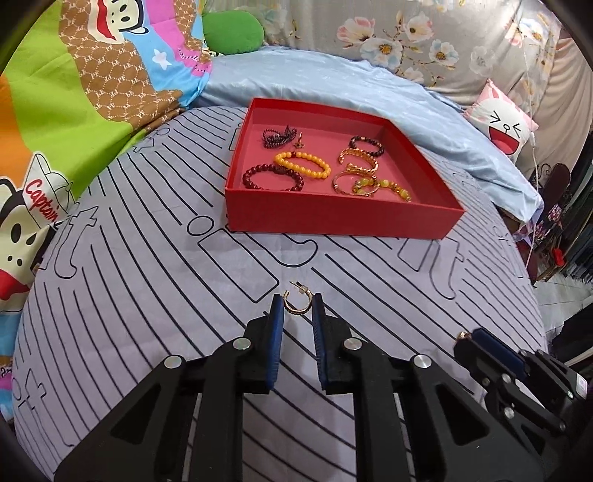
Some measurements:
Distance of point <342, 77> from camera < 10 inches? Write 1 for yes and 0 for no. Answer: 0
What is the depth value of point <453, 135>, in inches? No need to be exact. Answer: 19 inches
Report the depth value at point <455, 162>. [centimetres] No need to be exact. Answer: 46 centimetres
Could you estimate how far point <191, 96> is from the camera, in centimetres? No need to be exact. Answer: 38 centimetres
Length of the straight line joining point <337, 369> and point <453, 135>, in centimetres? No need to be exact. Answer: 68 centimetres
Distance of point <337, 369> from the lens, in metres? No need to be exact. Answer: 0.07 metres
